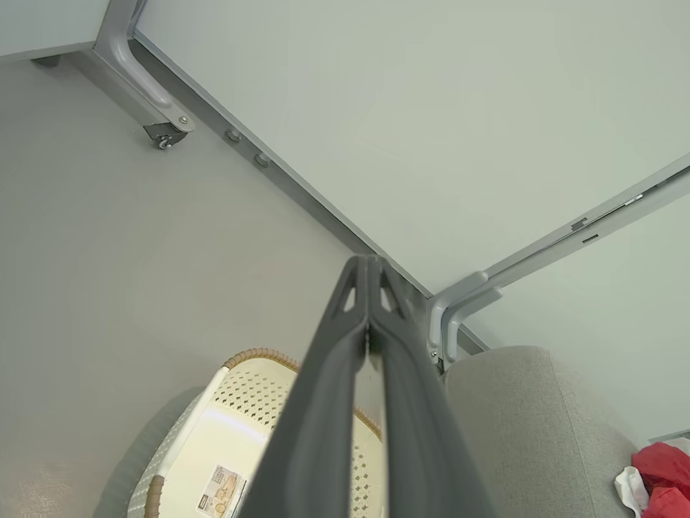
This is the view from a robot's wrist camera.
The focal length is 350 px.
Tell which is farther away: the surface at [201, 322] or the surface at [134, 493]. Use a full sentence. As for the surface at [201, 322] and the surface at [134, 493], the farther away is the surface at [201, 322].
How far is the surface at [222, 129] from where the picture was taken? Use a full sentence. The surface at [222, 129] appears at a camera distance of 83 centimeters.
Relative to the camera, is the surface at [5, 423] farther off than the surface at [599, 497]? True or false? false
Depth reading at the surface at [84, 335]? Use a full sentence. The surface at [84, 335] lies at roughly 46 centimeters from the camera.
